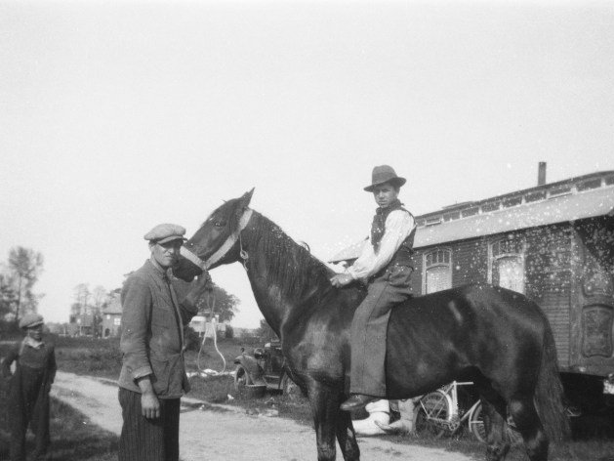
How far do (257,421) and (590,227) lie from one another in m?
7.25

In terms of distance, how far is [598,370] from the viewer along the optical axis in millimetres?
8411

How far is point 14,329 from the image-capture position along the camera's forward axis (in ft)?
146

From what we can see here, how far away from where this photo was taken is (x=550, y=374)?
503 centimetres

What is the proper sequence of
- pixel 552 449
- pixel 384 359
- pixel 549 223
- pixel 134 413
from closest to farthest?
pixel 134 413
pixel 384 359
pixel 552 449
pixel 549 223

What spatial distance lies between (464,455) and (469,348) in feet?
12.7

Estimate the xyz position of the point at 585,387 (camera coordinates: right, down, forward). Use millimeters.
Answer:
(4404, 2480, 9111)

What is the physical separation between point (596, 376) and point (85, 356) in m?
31.1

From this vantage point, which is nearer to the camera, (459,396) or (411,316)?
(411,316)

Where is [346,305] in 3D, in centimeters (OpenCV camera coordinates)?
(34, 66, 510)

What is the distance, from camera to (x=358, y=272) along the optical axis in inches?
198

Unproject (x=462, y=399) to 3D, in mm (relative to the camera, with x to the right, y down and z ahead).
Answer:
(2990, 3262, 11131)

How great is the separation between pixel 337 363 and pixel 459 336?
3.56ft

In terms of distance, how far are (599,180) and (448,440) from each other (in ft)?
41.5

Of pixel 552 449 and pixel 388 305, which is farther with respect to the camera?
pixel 552 449

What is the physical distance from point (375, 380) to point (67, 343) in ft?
163

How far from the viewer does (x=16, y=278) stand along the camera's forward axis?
62994 mm

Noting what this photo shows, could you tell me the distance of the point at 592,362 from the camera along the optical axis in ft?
28.0

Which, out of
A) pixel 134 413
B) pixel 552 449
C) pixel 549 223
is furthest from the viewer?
pixel 549 223

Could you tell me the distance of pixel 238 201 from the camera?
531 centimetres

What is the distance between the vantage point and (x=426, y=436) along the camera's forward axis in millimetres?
9635

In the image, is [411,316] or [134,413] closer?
[134,413]

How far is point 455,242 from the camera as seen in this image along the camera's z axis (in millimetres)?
12471
